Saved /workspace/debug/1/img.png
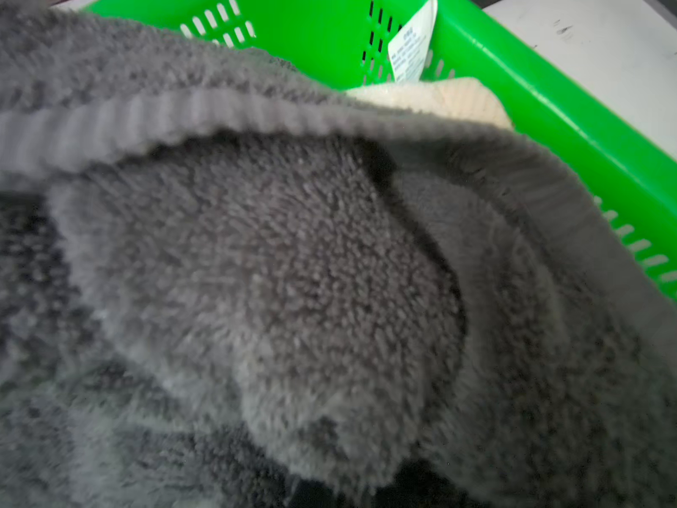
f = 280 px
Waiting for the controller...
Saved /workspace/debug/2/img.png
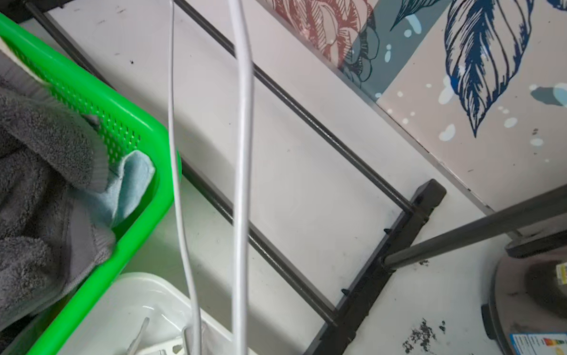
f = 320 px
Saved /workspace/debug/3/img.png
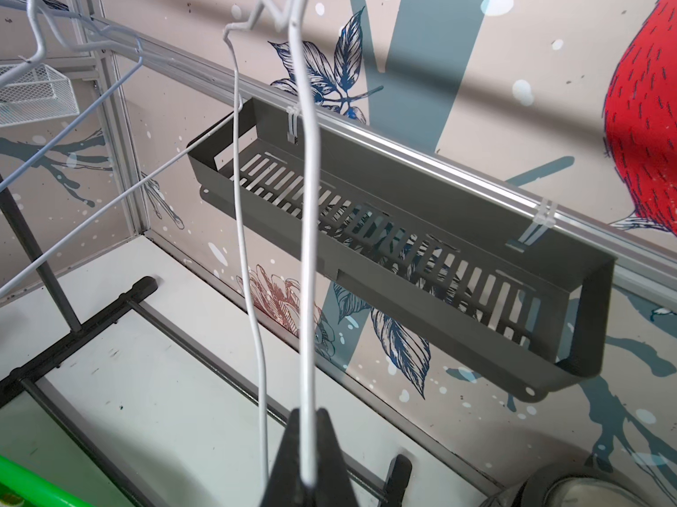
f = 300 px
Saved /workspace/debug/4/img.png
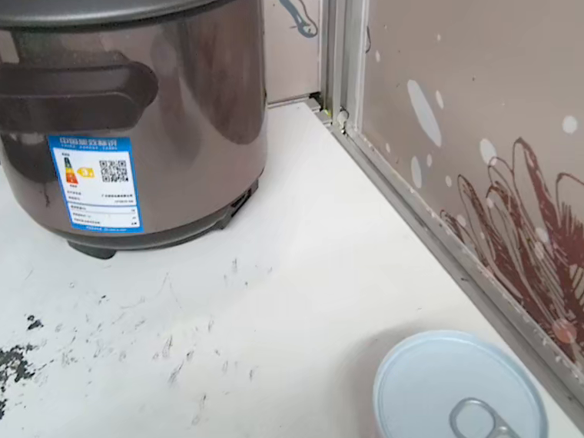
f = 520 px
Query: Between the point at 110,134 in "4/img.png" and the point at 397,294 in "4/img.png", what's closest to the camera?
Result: Between the point at 110,134 in "4/img.png" and the point at 397,294 in "4/img.png", the one more in the foreground is the point at 110,134 in "4/img.png".
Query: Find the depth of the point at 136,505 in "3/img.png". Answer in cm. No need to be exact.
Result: The camera is separated from the point at 136,505 in "3/img.png" by 37 centimetres.
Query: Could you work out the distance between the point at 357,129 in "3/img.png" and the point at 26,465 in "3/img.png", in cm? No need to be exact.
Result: The direct distance between the point at 357,129 in "3/img.png" and the point at 26,465 in "3/img.png" works out to 60 centimetres.
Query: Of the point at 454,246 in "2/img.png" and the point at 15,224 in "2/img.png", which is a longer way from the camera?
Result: Comparing how far the point at 454,246 in "2/img.png" and the point at 15,224 in "2/img.png" are from the camera, the farther is the point at 454,246 in "2/img.png".
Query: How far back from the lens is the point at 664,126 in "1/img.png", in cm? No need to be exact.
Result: Measured from the camera, the point at 664,126 in "1/img.png" is 21 centimetres away.
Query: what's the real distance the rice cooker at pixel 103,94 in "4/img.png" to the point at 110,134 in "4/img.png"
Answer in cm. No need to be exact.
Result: The real-world distance between the rice cooker at pixel 103,94 in "4/img.png" and the point at 110,134 in "4/img.png" is approximately 3 centimetres.
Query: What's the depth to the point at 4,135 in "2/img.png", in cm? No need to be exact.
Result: Looking through the camera, the point at 4,135 in "2/img.png" is about 22 centimetres away.
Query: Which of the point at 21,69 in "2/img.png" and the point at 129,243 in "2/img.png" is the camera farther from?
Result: From the camera's viewpoint, the farther of the point at 21,69 in "2/img.png" and the point at 129,243 in "2/img.png" is the point at 21,69 in "2/img.png".
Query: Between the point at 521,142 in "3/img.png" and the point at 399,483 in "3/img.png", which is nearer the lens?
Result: Between the point at 521,142 in "3/img.png" and the point at 399,483 in "3/img.png", the nearer to the camera turns out to be the point at 521,142 in "3/img.png".
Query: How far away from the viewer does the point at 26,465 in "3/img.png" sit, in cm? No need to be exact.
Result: From the lens, the point at 26,465 in "3/img.png" is about 37 centimetres away.
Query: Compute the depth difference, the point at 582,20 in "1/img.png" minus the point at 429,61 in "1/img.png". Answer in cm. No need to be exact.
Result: The difference in camera distance, the point at 582,20 in "1/img.png" minus the point at 429,61 in "1/img.png", is 9 centimetres.
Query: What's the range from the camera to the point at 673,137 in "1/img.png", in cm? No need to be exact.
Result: Measured from the camera, the point at 673,137 in "1/img.png" is 20 centimetres away.
